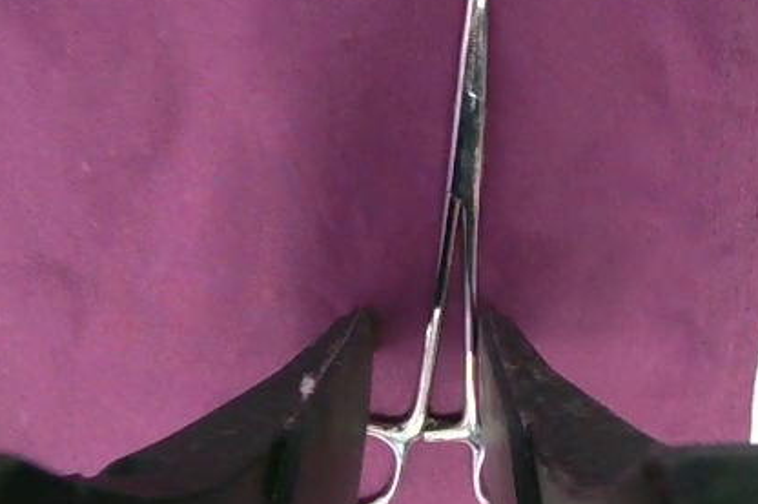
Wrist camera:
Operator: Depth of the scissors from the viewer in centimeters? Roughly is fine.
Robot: 16 cm
